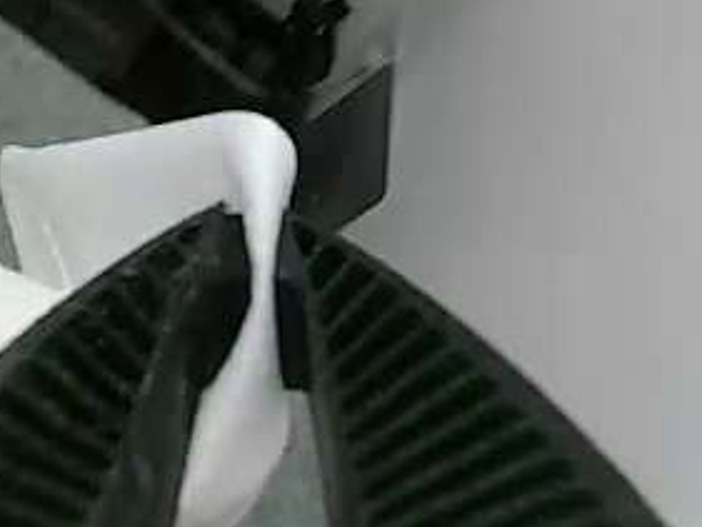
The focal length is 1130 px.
less depth (point x=478, y=283 vs point x=448, y=11): point x=478, y=283
distance point x=575, y=128 to point x=608, y=103 (centimetres): 3.9
shallower of point x=575, y=128 and point x=28, y=508: point x=28, y=508
closest to lens, point x=608, y=103 or point x=11, y=393: point x=11, y=393
Euclidean distance point x=28, y=508 to point x=448, y=11 (centimetres): 127.8
